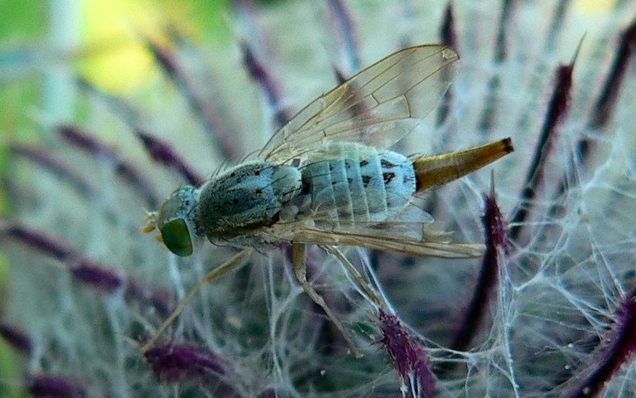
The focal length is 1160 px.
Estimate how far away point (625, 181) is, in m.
0.03
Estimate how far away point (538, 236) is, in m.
0.03
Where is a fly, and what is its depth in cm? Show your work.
Position in the image: (333, 181)
Endpoints: (141, 350), (508, 141)
Apparent span = √((508 - 141)² + (350 - 141)²) = 422 px
Physical span ≈ 1.1 cm
Depth = focal length × physical span / apparent span = 1160 × 1.1 / 422 = 3.0 cm
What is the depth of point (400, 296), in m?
0.03
